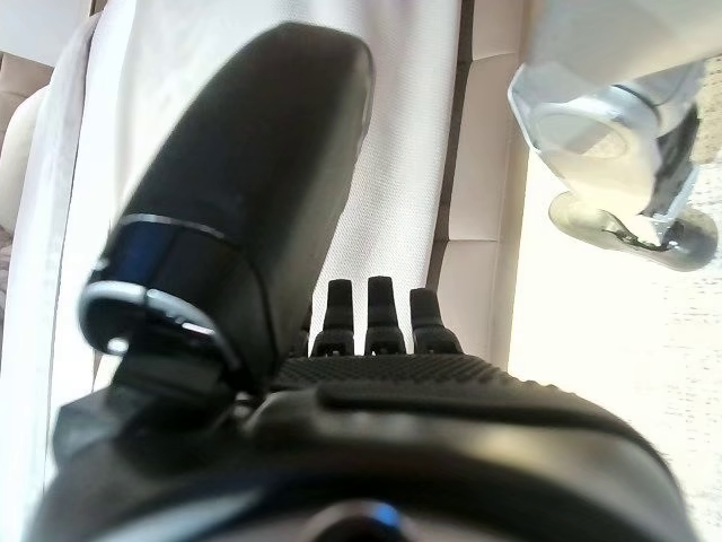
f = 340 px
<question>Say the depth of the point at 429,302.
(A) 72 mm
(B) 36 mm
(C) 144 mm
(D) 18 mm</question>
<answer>C</answer>
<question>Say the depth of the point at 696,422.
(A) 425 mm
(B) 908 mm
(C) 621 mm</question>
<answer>A</answer>
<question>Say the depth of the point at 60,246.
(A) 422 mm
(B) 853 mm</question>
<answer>B</answer>
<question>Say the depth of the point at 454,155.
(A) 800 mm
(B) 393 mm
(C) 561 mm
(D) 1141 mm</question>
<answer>B</answer>
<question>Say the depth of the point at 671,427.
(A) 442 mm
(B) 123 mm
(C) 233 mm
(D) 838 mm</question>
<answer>A</answer>
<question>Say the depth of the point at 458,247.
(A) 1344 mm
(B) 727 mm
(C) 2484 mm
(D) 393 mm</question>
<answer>D</answer>
